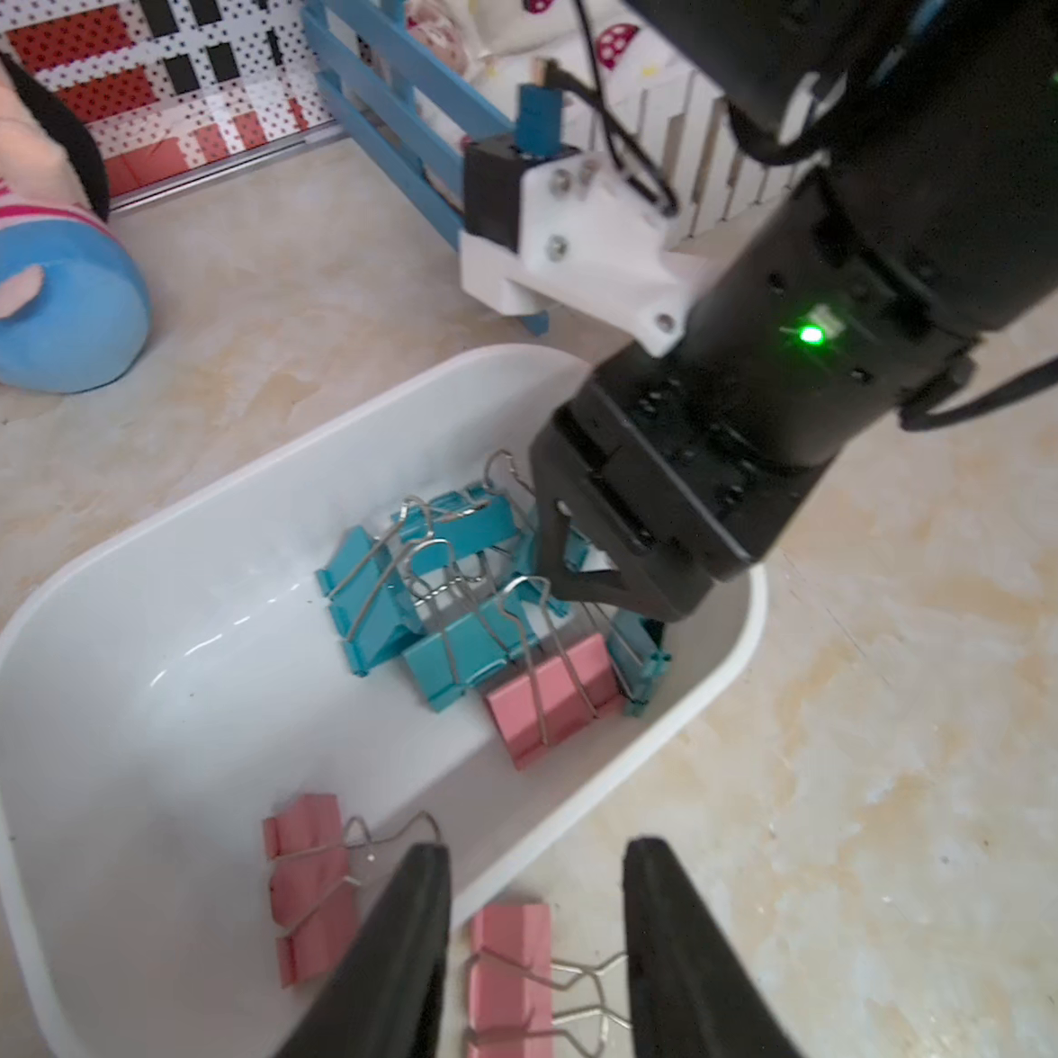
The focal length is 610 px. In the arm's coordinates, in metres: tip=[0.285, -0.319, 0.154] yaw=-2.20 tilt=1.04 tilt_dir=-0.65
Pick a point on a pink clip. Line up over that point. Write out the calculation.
Pink clip: at (308, 883)
Spot straight below the gripper: (521, 916)
Error right in the picture ≈ -0.073 m
Error up in the picture ≈ 0.010 m
Picture right, in the arm's axes = (cos(yaw), sin(yaw)) = (cos(-2.20), sin(-2.20)) = (-0.589, -0.808)
Picture up, in the arm's axes = (-sin(yaw), cos(yaw)) = (0.808, -0.589)
Move = error right × picture right + error up × picture up = -0.073 × (-0.589, -0.808) + 0.010 × (0.808, -0.589) = (0.051, 0.053) m
Goal = tip + move = (0.285, -0.319) + (0.051, 0.053) = (0.336, -0.266) m
Distance to move = √(0.051² + 0.053²) = 0.074 m
Lined up before moving (within 0.02 m)? 0.074 ≥ 0.02, so no
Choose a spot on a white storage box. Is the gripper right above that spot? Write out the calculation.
White storage box: at (170, 694)
Spot straight below the gripper: (521, 916)
Error right in the picture ≈ -0.143 m
Error up in the picture ≈ 0.074 m
Picture right, in the arm's axes = (cos(yaw), sin(yaw)) = (cos(-2.20), sin(-2.20)) = (-0.589, -0.808)
Picture up, in the arm's axes = (-sin(yaw), cos(yaw)) = (0.808, -0.589)
Move = error right × picture right + error up × picture up = -0.143 × (-0.589, -0.808) + 0.074 × (0.808, -0.589) = (0.144, 0.072) m
Goal = tip + move = (0.285, -0.319) + (0.144, 0.072) = (0.429, -0.247) m
Distance to move = √(0.144² + 0.072²) = 0.161 m
Lined up (within 0.02 m)? 0.161 ≥ 0.02, so no
